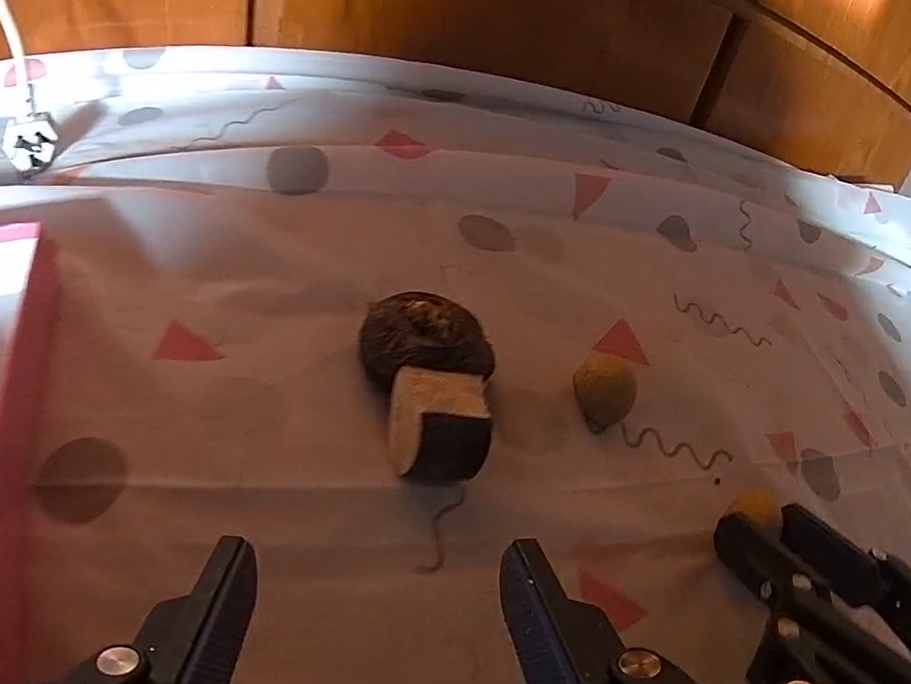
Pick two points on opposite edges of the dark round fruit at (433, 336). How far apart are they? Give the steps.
Actual size ≈ 4.5 cm
Edges: (359, 346), (481, 330)
Apparent size = √((481 − 359)² + (346 − 330)²) = 123 px
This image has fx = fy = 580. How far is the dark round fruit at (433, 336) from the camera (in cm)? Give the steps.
Depth = focal length × actual size ÷ apparent size = 580 × 4.5 ÷ 123 = 21.2 cm
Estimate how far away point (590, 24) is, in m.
0.362
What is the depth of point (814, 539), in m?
0.161
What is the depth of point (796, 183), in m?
0.423
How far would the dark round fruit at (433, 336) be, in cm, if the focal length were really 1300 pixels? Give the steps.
Depth = focal length × actual size ÷ apparent size = 1300 × 4.5 ÷ 123 = 47.6 cm
